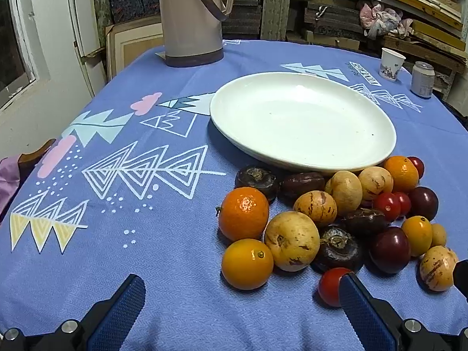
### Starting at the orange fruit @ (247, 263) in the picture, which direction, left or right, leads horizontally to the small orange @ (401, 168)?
right

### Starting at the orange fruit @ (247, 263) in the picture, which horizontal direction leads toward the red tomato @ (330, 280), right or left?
right

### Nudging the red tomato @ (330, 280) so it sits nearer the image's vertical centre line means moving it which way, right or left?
left

